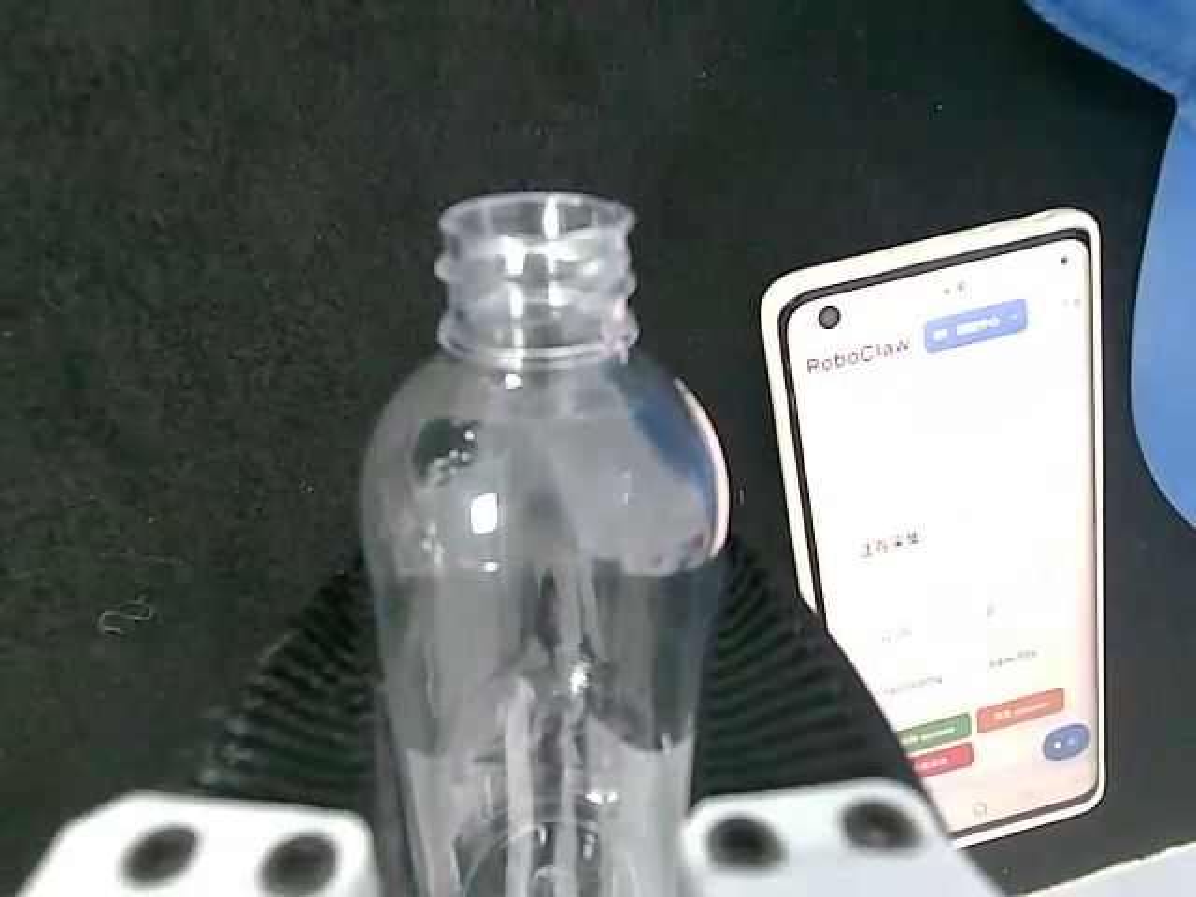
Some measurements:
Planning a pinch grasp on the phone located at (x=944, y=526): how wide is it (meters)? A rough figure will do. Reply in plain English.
The true width of the phone located at (x=944, y=526) is 0.08 meters.
